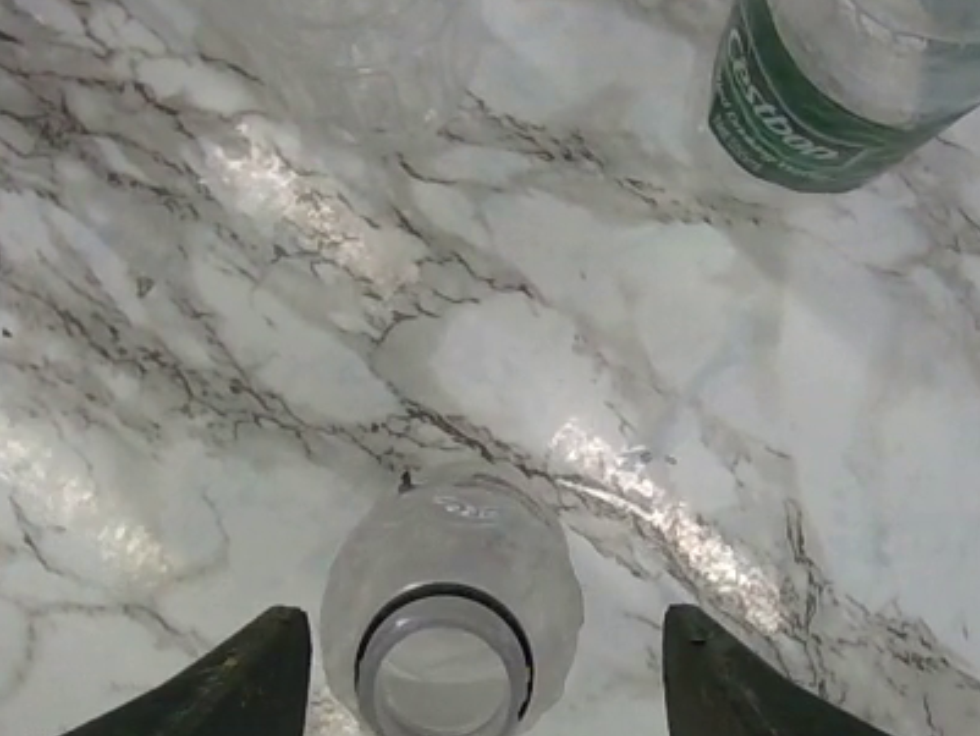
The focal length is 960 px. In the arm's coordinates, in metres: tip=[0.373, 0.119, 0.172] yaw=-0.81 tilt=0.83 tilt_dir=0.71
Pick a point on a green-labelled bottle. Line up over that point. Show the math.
Green-labelled bottle: at (834, 59)
Spot straight below the gripper: (482, 616)
Offset right in the image ≈ 0.070 m
Offset up in the image ≈ 0.101 m
Image right, in the arm's axes = (cos(yaw), sin(yaw)) = (cos(-0.81), sin(-0.81)) = (0.689, -0.724)
Image up, in the arm's axes = (-sin(yaw), cos(yaw)) = (0.724, 0.689)
Move = offset right × image right + offset up × image up = 0.070 × (0.689, -0.724) + 0.101 × (0.724, 0.689) = (0.121, 0.019) m
Goal = tip + move = (0.373, 0.119) + (0.121, 0.019) = (0.494, 0.138) m
Length of the move = √(0.121² + 0.019²) = 0.122 m
Lined up before the move (within 0.02 m)? 0.122 ≥ 0.02, so no
